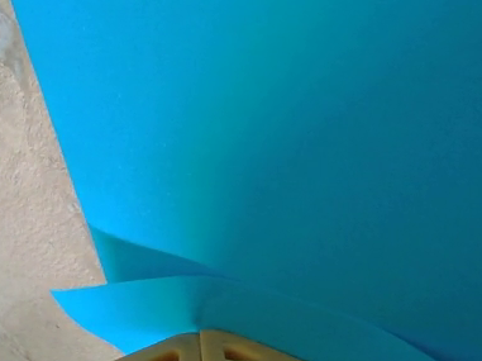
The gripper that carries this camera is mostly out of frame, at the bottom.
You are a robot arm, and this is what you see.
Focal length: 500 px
Is the teal-blue paper sheet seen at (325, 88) to the gripper's left or to its right?
Answer:
right
Distance of the teal-blue paper sheet from the lens (centimeters)? Number only.
Answer:
5
